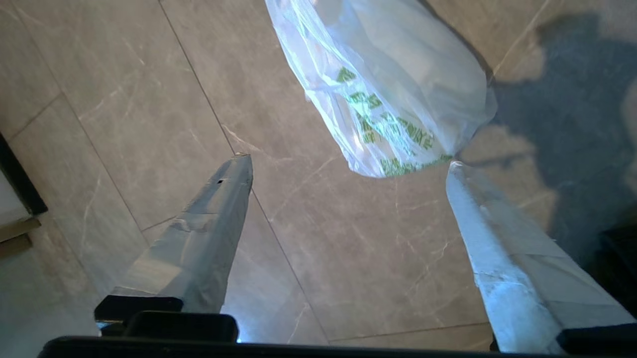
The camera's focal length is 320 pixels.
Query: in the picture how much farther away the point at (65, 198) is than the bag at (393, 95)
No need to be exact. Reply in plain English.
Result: About 621 millimetres further away.
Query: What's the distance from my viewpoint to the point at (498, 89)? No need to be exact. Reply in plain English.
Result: It's about 481 millimetres away.
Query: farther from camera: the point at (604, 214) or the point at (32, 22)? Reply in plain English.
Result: The more distant is the point at (32, 22).
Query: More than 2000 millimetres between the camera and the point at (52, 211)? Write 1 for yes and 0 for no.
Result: 0
